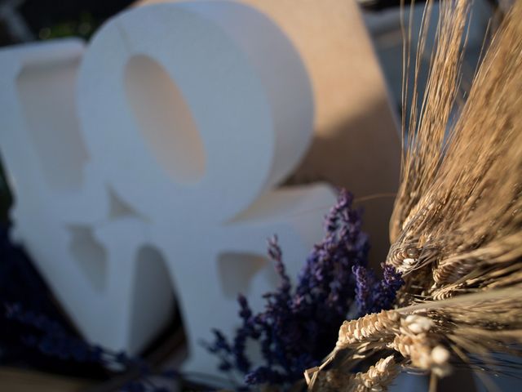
Input: Set the gripper width for the dried flower bunch at (308,305): how wide is it in centimetres? Tell me briefly.
Output: Somewhere near 10cm.
Input: How far does the camera sit from the dried flower bunch at (308,305) in centimetres? Tell me briefly.
Output: 57cm.
